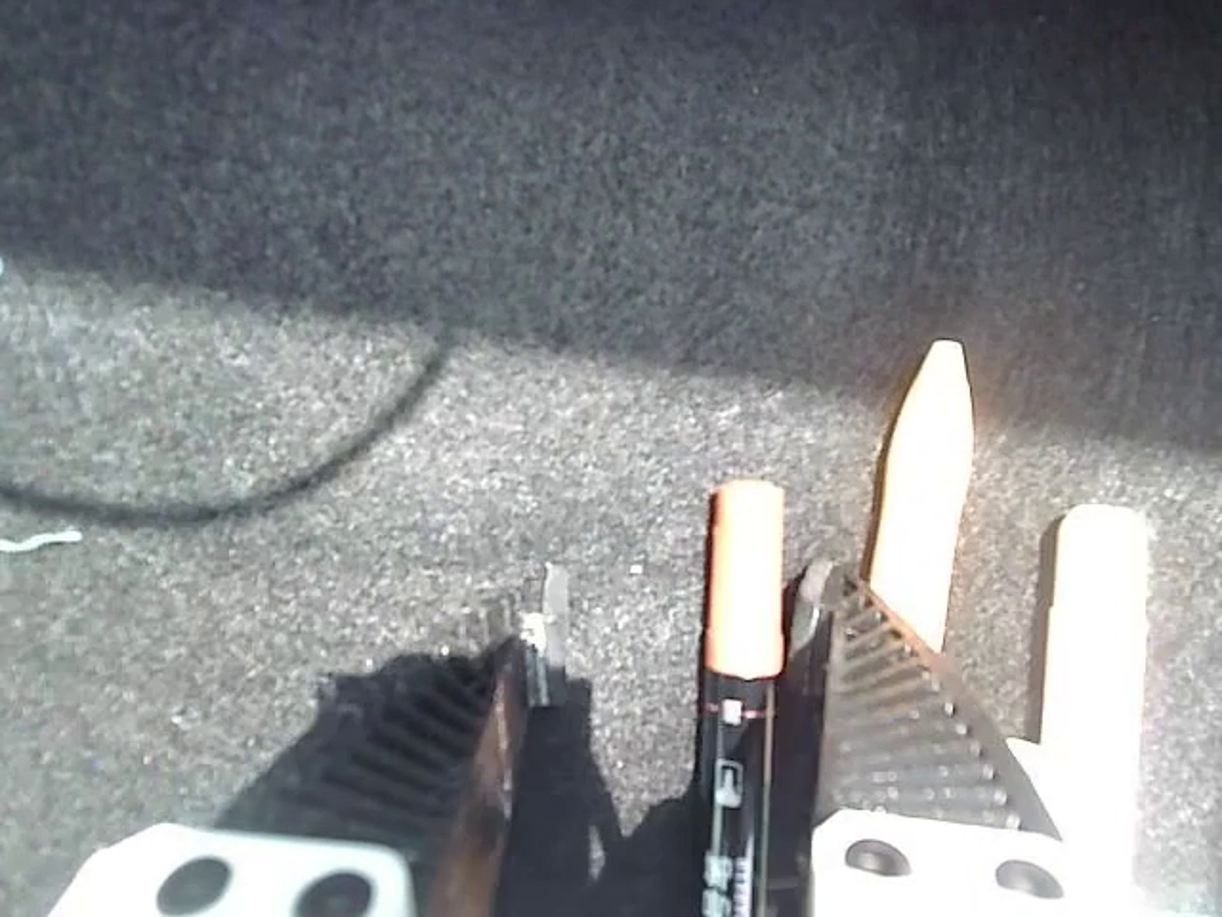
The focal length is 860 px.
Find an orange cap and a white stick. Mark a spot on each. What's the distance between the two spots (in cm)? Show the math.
Orange cap: at (745, 574), depth ≈ 11.6 cm
White stick: at (1098, 629), depth ≈ 12.8 cm
Offset in the image plane ≈ 5.5 cm
Depth offset = 12.8 − 11.6 = 1.2 cm
Distance = √(offset in the image plane² + depth offset²) = √(5.5² + 1.2²) = 5.6 cm
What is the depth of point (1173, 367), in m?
0.136
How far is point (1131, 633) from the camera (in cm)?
12.9
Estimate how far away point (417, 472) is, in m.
0.125
